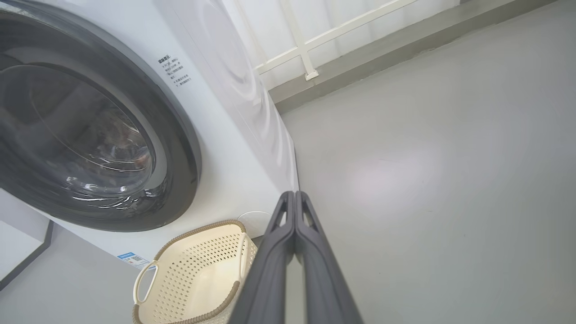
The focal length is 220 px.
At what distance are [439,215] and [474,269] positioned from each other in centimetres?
13.1

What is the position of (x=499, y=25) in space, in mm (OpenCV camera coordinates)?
(983, -710, 938)

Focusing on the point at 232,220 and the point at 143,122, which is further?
the point at 232,220

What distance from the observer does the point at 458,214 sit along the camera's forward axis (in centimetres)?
48.1

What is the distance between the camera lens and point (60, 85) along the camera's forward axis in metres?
0.35

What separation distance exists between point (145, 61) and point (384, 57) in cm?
110.3

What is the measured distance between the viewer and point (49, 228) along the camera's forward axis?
61.72 inches

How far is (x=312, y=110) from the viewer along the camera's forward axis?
3.705ft

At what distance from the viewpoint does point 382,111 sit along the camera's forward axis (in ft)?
2.84

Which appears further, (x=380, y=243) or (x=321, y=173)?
(x=321, y=173)

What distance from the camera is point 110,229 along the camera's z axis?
0.55 m

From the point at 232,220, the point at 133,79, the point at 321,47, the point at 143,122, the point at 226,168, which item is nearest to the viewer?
the point at 133,79

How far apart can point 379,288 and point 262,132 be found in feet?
1.47

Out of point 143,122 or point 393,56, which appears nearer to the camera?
point 143,122

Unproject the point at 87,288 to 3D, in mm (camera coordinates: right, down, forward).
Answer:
(-827, 453, 891)

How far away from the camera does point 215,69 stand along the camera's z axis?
1.367 feet

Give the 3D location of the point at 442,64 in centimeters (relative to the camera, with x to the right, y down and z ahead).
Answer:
(68.0, -50.4, 92.4)

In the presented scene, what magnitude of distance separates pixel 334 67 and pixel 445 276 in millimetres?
1141

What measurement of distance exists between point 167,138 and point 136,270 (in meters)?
0.71

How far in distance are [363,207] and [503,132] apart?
43.2 cm

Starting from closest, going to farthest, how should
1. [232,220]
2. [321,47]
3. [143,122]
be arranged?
1. [143,122]
2. [232,220]
3. [321,47]

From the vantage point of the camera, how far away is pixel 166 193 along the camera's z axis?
483mm

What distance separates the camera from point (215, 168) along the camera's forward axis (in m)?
0.48
